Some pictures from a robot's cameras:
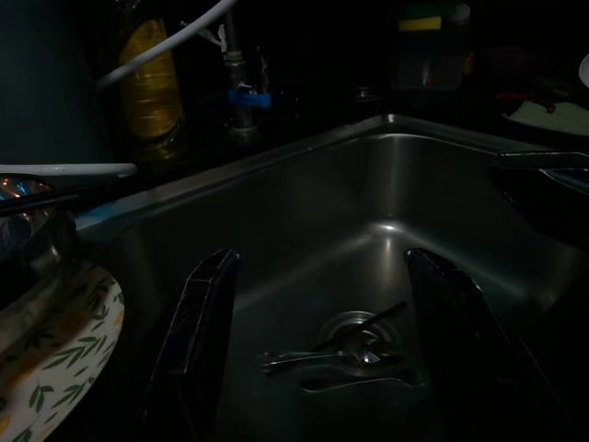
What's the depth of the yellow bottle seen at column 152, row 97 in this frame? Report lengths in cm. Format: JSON {"value_cm": 45.5}
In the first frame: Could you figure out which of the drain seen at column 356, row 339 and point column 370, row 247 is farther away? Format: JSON {"value": "point column 370, row 247"}
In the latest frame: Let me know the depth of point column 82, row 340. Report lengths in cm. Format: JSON {"value_cm": 21.1}
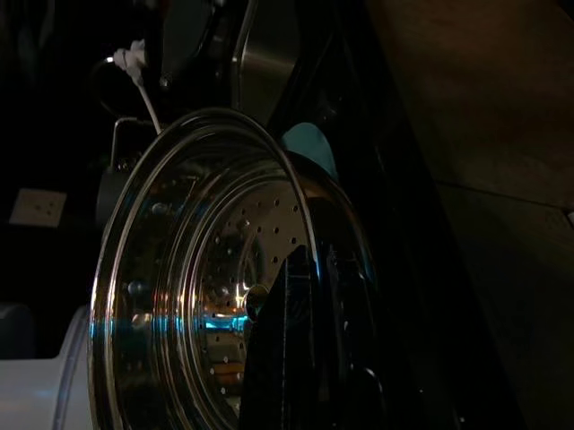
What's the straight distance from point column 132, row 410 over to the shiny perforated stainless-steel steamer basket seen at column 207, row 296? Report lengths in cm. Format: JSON {"value_cm": 6.8}
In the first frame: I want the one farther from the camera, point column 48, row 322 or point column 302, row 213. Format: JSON {"value": "point column 302, row 213"}
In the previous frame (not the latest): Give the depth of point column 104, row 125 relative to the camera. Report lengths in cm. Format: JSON {"value_cm": 40.0}
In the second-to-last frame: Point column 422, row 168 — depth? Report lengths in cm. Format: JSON {"value_cm": 59.9}
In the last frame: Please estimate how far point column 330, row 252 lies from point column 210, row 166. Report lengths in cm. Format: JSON {"value_cm": 11.7}
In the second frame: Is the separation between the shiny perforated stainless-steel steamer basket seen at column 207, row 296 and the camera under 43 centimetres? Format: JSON {"value": true}
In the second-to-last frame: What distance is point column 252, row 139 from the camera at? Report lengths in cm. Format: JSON {"value_cm": 52.3}
